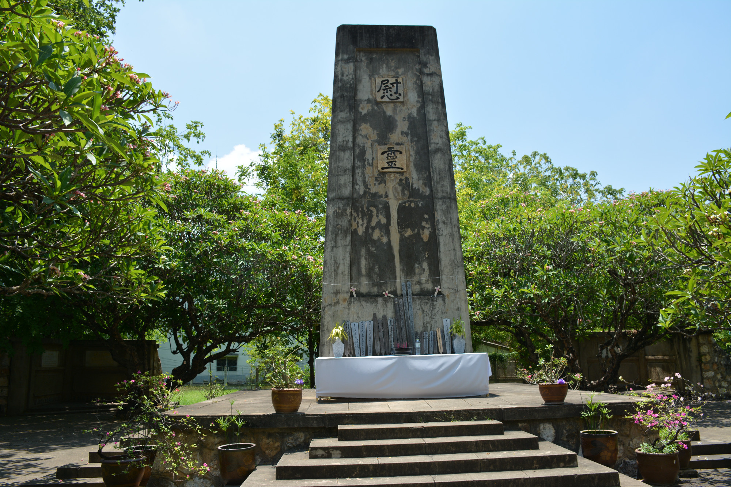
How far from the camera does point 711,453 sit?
6844 millimetres

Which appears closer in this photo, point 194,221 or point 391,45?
point 391,45

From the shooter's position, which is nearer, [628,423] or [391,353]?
[628,423]

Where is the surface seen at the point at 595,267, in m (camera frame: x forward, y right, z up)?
(10.81, 5.23, -0.54)

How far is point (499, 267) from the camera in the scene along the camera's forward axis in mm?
11680

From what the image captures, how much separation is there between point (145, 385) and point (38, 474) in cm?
208

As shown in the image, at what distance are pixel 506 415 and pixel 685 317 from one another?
5650 millimetres

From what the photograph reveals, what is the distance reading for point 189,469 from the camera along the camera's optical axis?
17.0ft

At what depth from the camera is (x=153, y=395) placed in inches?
225

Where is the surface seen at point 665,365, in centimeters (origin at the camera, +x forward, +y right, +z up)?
(1315, 828, -337)

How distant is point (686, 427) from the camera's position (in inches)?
208

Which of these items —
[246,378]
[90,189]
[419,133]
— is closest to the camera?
[90,189]

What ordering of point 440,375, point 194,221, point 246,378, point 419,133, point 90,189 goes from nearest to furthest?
1. point 90,189
2. point 440,375
3. point 419,133
4. point 194,221
5. point 246,378

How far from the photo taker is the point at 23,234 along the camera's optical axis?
525 cm

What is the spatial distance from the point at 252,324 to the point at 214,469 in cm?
673

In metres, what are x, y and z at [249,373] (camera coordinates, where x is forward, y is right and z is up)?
(29.44, -7.21, -8.04)

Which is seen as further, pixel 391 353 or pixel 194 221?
pixel 194 221

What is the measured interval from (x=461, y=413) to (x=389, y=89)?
590 centimetres

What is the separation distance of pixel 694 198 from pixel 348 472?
16.3ft

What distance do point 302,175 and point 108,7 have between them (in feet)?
29.0

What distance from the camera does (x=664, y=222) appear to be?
5707mm

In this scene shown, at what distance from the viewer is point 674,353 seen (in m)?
13.1

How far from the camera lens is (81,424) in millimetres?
10805
